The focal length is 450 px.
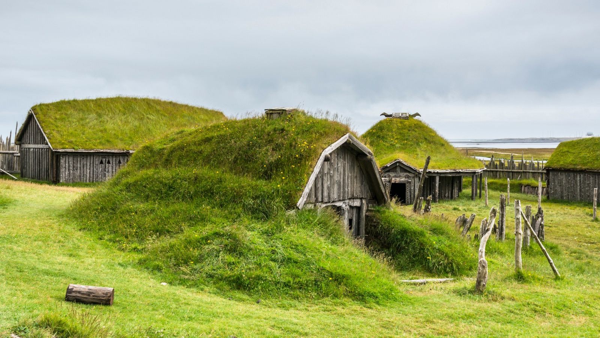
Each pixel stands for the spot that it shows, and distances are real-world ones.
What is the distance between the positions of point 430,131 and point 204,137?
26376 millimetres

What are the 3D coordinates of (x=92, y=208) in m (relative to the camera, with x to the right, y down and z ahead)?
(-7.21, 1.37, 15.53)

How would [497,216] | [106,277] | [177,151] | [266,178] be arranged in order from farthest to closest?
[497,216]
[177,151]
[266,178]
[106,277]

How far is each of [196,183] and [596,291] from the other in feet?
37.8

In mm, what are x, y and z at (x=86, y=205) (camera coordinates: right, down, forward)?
(-7620, 1293, 16016)

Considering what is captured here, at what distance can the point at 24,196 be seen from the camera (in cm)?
2064

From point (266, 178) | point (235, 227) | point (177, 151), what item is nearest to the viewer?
point (235, 227)

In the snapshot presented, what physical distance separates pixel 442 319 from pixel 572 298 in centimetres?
385

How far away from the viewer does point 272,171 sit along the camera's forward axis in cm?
1430

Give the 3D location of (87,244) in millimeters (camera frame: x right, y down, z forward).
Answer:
(-5819, 2074, 12297)

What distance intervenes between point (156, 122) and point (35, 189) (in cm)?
1279

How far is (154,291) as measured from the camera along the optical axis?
869cm

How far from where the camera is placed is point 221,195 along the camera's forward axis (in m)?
13.8

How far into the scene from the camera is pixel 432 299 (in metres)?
9.85

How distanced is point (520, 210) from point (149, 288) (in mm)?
9892

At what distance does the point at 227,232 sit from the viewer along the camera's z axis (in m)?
11.5

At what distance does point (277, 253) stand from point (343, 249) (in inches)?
79.6

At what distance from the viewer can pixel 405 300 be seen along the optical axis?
970 cm

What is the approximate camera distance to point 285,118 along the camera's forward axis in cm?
1662

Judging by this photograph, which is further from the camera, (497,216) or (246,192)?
(497,216)

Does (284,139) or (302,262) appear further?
(284,139)

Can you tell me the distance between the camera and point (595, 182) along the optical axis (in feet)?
98.0

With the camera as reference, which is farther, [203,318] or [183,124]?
[183,124]
